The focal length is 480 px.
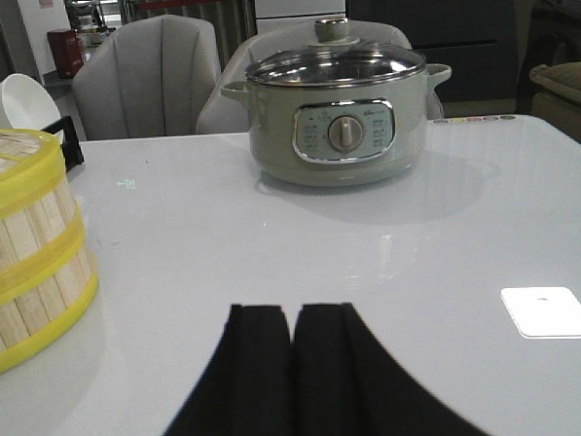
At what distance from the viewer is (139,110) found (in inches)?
61.36

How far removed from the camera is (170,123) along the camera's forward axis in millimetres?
1532

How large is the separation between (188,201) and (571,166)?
507 mm

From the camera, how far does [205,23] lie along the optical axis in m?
1.443

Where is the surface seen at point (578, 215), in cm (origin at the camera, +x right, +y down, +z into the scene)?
(31.0, -0.3, 52.3)

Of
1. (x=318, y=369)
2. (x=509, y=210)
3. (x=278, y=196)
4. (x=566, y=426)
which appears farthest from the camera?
(x=278, y=196)

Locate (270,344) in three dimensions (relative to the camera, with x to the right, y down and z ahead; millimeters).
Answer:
(-4, 26, 99)

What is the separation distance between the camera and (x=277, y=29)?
1037 millimetres

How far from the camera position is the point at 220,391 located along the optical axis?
8.4cm

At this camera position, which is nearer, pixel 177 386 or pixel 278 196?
pixel 177 386

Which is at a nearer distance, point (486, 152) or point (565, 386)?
point (565, 386)

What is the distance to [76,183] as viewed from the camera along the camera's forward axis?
71.8 cm

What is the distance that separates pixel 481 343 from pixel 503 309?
48mm

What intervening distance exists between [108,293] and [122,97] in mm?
1237

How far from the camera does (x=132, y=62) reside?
4.957 ft

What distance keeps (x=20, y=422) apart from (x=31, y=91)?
55.7cm

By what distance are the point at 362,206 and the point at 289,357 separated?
490 millimetres

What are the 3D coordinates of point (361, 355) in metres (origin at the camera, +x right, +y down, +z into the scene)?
(0.014, 0.027, 0.094)

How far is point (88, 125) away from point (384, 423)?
1.605 meters

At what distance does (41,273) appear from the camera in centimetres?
38.0

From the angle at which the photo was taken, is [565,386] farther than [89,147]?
No

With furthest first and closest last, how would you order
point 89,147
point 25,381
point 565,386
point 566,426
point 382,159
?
point 89,147 → point 382,159 → point 25,381 → point 565,386 → point 566,426

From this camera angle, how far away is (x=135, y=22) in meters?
1.511
